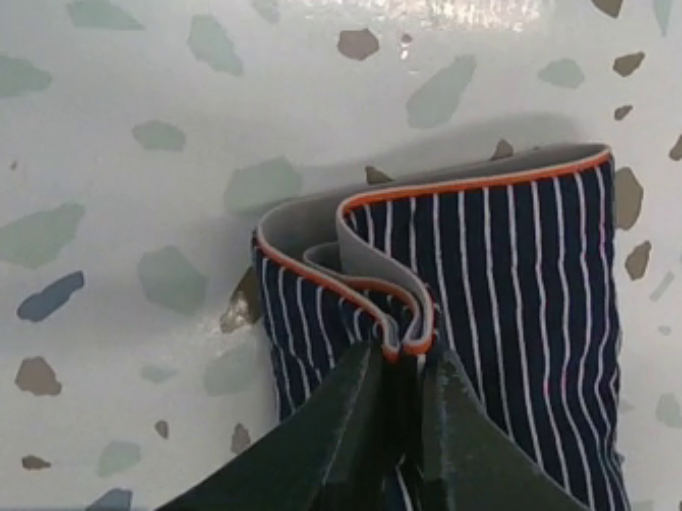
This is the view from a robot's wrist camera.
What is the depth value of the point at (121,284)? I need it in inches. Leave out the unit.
7.7
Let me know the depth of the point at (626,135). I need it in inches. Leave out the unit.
8.8
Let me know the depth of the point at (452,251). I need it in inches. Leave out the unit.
7.9
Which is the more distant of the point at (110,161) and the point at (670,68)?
point at (670,68)
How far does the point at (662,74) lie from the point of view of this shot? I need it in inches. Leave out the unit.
8.7
